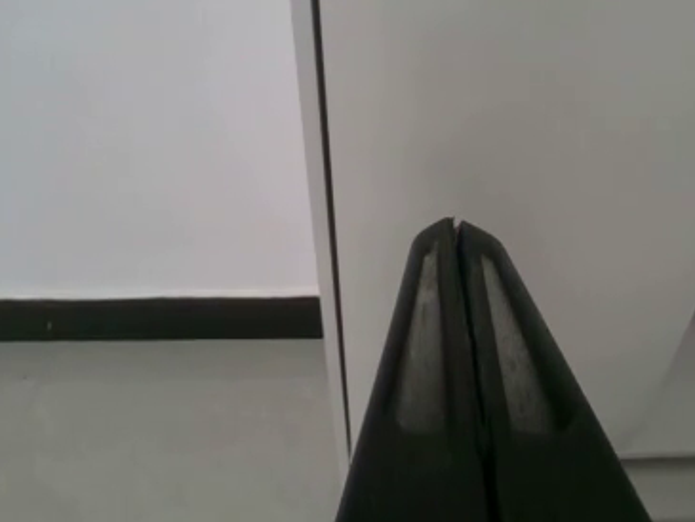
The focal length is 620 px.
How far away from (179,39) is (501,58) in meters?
0.343

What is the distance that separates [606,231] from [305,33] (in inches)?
7.11

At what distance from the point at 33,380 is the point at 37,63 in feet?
1.138

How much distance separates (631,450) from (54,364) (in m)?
0.600

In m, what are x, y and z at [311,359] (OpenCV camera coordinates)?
(-0.039, 0.110, 0.710)

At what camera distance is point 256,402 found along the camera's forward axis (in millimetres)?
672

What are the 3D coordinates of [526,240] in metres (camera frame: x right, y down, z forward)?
(0.093, -0.010, 0.319)

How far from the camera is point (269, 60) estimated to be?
526 mm

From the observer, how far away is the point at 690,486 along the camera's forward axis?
1.819ft

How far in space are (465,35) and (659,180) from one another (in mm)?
126

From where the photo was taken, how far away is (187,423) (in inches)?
25.98

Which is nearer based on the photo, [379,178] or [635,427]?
[379,178]

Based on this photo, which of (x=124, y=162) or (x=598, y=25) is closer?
(x=598, y=25)

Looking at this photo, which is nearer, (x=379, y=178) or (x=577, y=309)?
(x=379, y=178)

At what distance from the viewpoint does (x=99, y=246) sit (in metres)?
0.667

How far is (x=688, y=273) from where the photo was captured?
336 mm

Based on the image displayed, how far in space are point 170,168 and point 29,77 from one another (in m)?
0.131

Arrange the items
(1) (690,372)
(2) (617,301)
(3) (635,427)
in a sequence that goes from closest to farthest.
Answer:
(2) (617,301), (3) (635,427), (1) (690,372)

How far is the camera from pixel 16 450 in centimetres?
65.0

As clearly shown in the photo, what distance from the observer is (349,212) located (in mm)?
303

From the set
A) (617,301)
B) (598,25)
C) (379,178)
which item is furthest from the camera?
(617,301)

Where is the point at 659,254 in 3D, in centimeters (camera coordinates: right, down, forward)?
(16.9, -0.4, 32.7)

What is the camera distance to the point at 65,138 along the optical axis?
0.586 m
